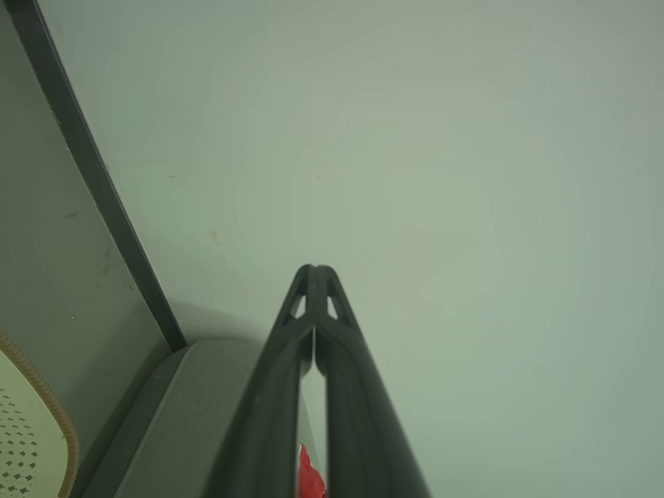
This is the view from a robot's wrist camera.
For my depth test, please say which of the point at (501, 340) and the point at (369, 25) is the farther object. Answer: The point at (501, 340)
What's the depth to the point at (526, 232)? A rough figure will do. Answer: 62cm
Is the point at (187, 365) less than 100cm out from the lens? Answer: Yes
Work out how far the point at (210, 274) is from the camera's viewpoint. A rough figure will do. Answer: 70cm
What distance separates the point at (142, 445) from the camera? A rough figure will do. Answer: 55cm
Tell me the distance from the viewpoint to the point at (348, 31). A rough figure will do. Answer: 47cm
